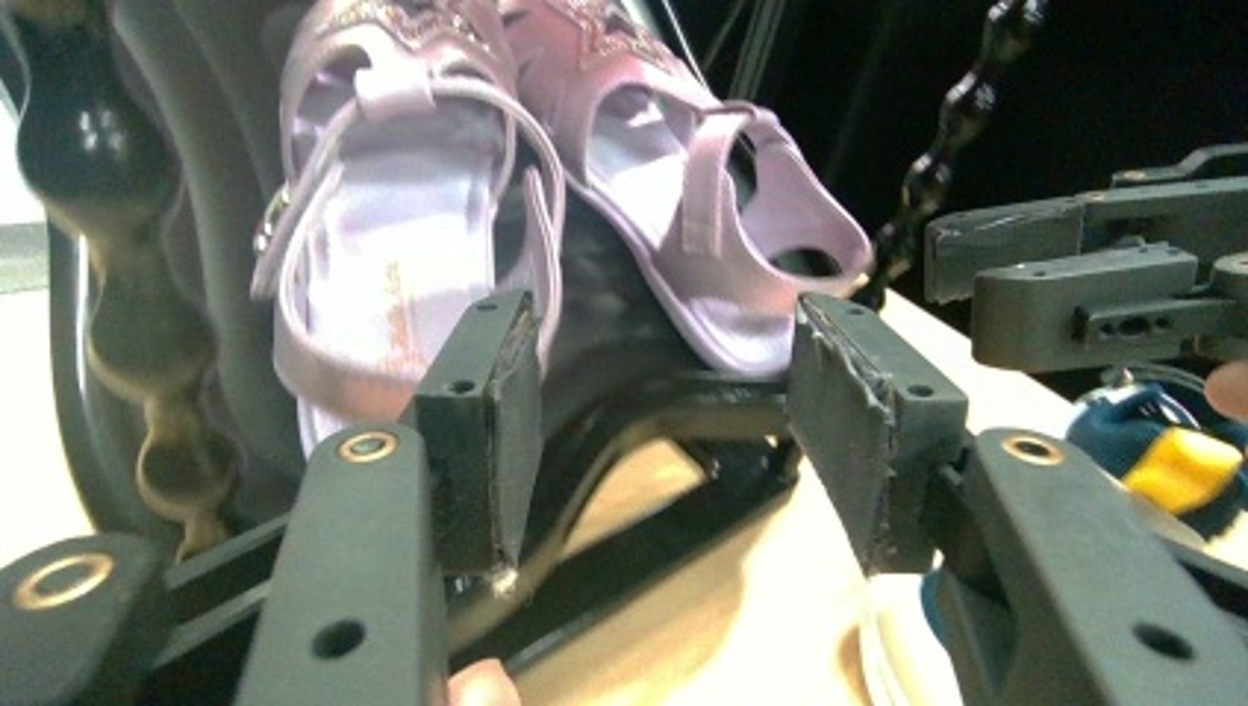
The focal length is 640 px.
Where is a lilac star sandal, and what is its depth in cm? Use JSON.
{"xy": [643, 130], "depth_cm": 23.5}
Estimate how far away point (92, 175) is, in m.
0.075
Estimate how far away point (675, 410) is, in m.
0.215
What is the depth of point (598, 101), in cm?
21.7
